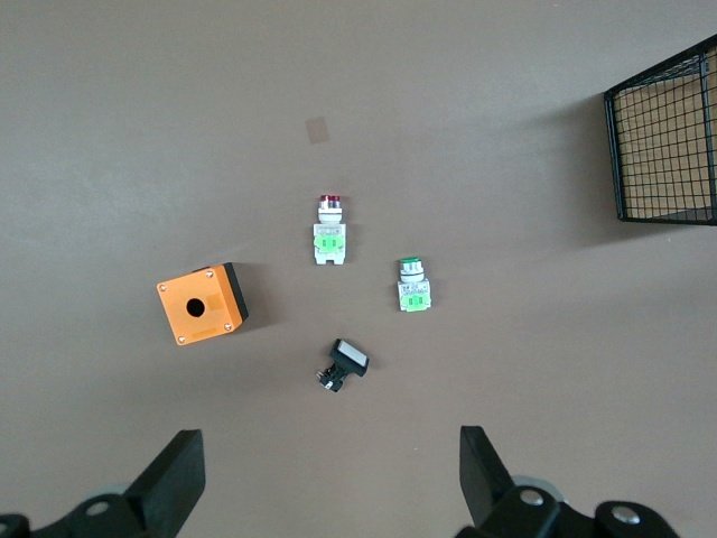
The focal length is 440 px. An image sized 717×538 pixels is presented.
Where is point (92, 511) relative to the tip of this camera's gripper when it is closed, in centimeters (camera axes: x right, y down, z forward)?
(-5.3, -0.6, -6.3)

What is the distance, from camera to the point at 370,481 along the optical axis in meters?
0.59

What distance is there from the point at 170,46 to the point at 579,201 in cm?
52.5

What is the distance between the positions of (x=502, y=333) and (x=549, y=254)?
11.5cm

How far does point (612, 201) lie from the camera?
52.8 cm

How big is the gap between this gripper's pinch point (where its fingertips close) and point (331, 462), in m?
0.47

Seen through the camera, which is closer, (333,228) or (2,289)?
(333,228)

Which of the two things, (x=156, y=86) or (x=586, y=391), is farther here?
(x=586, y=391)

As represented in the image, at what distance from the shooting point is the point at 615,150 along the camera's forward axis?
1.687 ft

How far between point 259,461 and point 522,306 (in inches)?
16.04

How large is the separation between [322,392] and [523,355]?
267 millimetres

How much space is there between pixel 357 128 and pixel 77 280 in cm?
40.7

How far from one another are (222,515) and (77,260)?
0.40 metres

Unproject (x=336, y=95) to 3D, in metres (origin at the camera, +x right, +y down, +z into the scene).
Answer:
(-0.030, -0.212, 0.515)

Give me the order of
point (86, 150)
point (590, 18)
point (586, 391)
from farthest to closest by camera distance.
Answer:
point (586, 391), point (86, 150), point (590, 18)

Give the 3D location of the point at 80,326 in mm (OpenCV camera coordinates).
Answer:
(-370, 69, 565)

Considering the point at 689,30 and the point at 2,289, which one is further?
the point at 2,289

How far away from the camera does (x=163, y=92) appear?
0.52 m

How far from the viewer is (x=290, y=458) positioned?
1.932 feet

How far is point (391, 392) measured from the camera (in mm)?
571

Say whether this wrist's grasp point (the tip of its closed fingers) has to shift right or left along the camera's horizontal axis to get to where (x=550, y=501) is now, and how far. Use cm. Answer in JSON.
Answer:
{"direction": "right", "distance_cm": 5.5}

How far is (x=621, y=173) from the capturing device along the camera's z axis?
517 mm

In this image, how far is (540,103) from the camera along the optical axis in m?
0.51

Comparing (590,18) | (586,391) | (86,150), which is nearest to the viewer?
(590,18)

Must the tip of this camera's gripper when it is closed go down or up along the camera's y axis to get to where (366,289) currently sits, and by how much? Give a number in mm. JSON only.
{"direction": "up", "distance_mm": 42}

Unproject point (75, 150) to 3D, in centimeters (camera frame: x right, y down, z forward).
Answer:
(-35.3, -15.2, 53.0)

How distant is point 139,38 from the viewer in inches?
20.02
